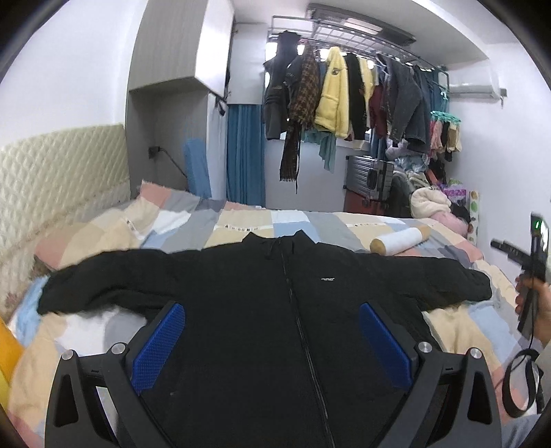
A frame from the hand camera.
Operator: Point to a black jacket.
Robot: (269, 310)
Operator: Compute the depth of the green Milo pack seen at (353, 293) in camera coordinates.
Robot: I can't answer that: there isn't a green Milo pack in the photo.
